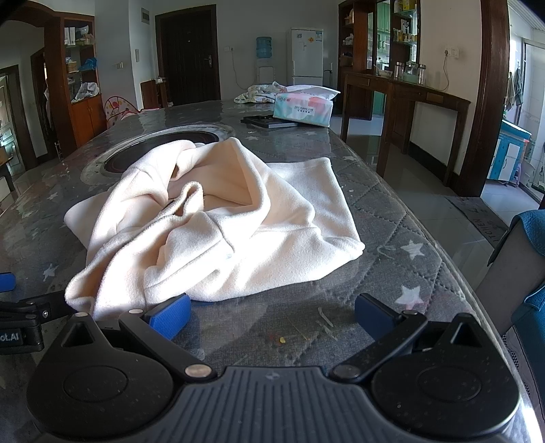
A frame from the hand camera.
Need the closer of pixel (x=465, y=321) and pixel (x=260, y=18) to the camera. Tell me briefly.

Looking at pixel (x=465, y=321) and pixel (x=260, y=18), what sits nearer the lens is pixel (x=465, y=321).

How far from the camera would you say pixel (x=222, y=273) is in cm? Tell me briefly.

Seen from the camera, pixel (x=222, y=273) lies at a depth of 14.5 centimetres.

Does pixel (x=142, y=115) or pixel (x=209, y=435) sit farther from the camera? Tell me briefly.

Seen from the camera, of pixel (x=142, y=115) and pixel (x=209, y=435) the further one is pixel (x=142, y=115).

